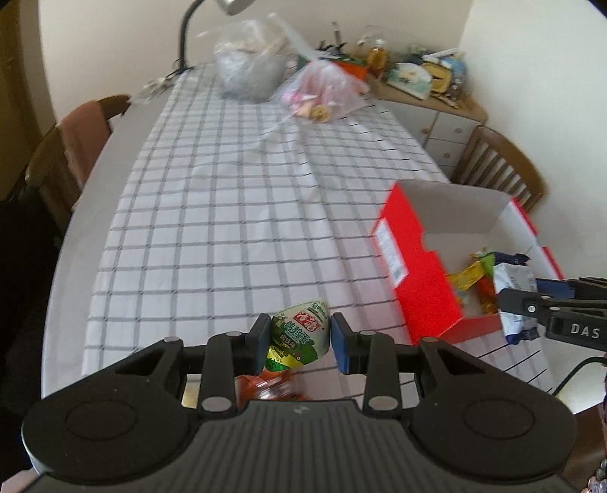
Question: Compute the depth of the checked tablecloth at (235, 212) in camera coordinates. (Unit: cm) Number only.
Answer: 43.2

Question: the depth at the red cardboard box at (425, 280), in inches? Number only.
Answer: 12.2

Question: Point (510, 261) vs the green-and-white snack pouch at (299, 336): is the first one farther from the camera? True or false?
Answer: true

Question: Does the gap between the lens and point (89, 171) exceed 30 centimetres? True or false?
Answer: true

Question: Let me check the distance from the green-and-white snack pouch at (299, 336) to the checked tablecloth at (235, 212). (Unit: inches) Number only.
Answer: 13.0

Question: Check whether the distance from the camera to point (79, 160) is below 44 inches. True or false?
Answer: true

